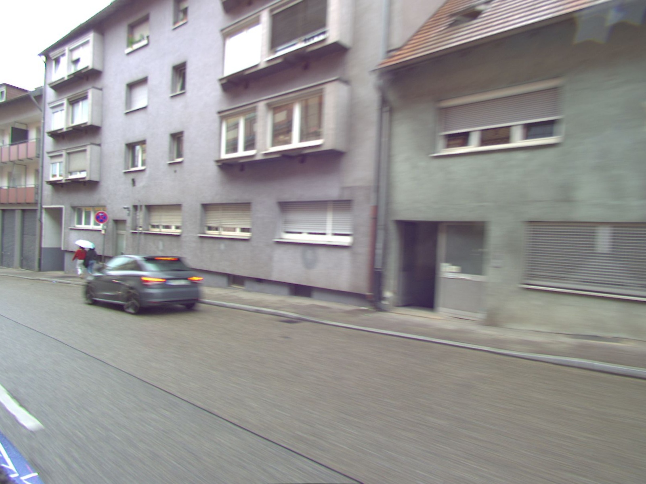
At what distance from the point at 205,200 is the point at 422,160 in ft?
28.8

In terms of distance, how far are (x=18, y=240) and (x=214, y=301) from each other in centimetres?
2483

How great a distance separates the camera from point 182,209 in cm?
1577

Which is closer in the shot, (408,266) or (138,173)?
(408,266)

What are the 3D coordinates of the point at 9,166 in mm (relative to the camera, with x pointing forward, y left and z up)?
(28935, 22864, 5332)

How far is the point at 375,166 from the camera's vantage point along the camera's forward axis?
9.92 meters

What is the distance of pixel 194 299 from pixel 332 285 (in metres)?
3.74

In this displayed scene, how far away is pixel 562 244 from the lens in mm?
7495

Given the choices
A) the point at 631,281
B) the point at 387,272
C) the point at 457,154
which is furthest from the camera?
the point at 387,272

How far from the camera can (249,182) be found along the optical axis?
43.8 feet

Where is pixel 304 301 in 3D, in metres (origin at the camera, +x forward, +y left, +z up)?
(11.05, 0.51, -1.58)

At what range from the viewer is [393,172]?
31.8 feet

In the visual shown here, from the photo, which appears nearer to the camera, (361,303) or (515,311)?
(515,311)

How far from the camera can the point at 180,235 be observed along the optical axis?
626 inches

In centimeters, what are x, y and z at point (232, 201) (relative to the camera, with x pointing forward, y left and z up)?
(1391, 315, 137)

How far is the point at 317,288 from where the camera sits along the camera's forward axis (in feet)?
37.4

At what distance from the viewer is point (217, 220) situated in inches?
581

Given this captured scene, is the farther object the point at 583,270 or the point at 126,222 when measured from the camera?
the point at 126,222

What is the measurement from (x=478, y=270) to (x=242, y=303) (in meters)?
6.06

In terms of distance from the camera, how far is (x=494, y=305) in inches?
317

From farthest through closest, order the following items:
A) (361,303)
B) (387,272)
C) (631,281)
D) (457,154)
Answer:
(361,303) → (387,272) → (457,154) → (631,281)

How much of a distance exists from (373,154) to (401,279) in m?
3.10

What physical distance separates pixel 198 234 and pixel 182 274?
22.1 feet
